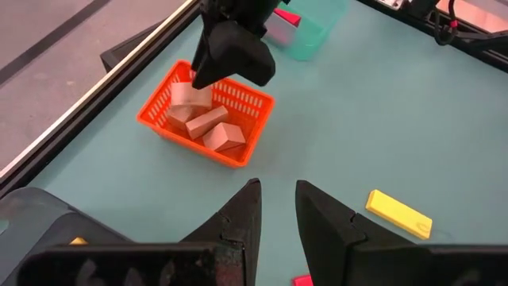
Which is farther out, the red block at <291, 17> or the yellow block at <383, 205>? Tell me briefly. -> The farther one is the red block.
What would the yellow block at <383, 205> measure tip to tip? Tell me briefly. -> around 3.7 in
